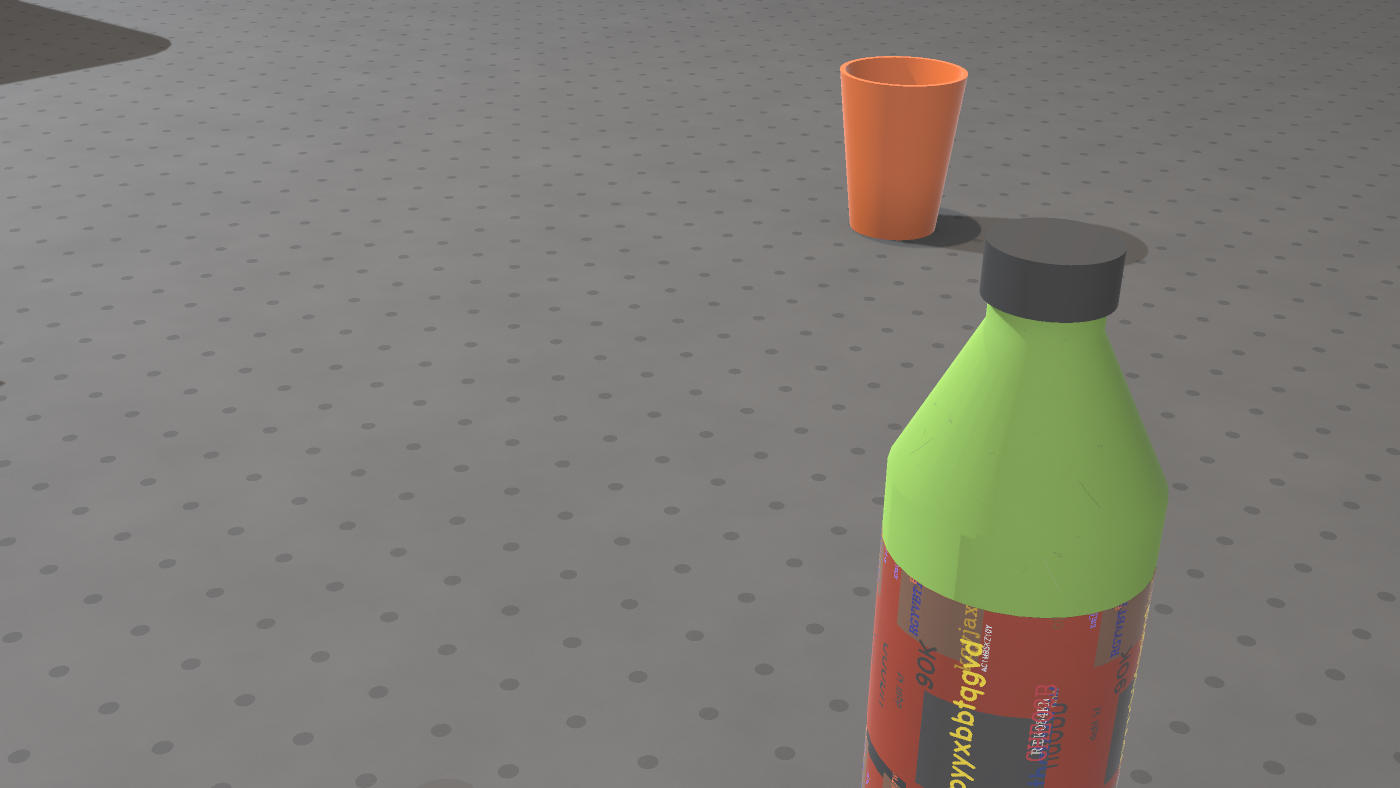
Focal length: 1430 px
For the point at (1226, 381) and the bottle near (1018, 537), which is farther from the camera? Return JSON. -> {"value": "point at (1226, 381)"}
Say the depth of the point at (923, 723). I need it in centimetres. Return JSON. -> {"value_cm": 34.0}
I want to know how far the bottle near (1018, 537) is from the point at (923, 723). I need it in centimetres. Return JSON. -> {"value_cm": 5.9}
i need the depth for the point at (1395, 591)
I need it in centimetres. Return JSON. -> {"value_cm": 52.8}
